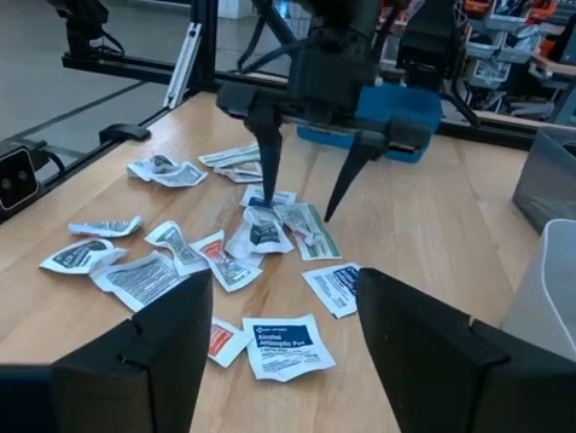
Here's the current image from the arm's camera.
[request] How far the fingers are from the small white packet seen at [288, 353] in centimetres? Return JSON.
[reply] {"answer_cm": 14.9}
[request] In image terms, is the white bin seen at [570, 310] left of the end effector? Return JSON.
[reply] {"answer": false}
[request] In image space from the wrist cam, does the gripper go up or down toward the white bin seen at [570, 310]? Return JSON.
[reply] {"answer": "down"}
